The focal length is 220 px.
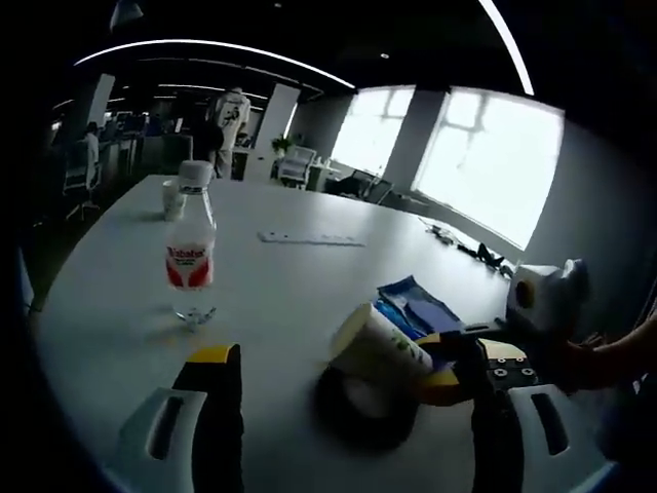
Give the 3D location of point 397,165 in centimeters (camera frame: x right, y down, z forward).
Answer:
(72.0, -133.8, 306.7)

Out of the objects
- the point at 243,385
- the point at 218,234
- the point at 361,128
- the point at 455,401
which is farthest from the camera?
the point at 361,128

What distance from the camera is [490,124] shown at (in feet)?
6.308

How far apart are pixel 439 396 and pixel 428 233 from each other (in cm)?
107.2

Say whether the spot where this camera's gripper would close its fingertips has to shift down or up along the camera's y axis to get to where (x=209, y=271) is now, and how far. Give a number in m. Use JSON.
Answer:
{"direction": "up", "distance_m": 0.033}

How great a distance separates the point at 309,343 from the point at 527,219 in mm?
2427

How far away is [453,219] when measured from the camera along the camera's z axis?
2.359 meters

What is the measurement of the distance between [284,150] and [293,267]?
129.06 inches

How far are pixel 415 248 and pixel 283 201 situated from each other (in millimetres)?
514

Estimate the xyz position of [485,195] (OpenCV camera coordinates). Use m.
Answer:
(1.547, -0.669, 2.092)

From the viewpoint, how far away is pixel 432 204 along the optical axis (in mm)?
2572

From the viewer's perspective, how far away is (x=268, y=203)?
0.671 meters

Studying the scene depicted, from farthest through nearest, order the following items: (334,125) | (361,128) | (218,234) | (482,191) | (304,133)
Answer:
(304,133)
(334,125)
(361,128)
(482,191)
(218,234)

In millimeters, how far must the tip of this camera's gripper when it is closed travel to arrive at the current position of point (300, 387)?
116

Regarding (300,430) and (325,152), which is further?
(325,152)

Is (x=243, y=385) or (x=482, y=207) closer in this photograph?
(x=243, y=385)

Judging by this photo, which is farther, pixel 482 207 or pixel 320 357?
pixel 482 207

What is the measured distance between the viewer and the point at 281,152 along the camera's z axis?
3.093m

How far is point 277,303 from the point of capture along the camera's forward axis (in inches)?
11.43

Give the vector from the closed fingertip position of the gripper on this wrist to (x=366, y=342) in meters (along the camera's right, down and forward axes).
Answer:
(0.015, 0.014, 0.024)

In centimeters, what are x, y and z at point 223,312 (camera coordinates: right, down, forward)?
(-16.1, 7.4, 23.3)

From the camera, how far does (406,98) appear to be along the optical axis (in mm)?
2917

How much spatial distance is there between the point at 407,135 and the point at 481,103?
130.0 centimetres

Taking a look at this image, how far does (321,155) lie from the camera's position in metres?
4.547

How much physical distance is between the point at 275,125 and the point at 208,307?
5673 mm

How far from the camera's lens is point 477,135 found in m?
2.078

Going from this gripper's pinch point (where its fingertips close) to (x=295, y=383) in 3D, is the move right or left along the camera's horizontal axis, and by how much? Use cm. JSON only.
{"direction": "left", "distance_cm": 5.4}
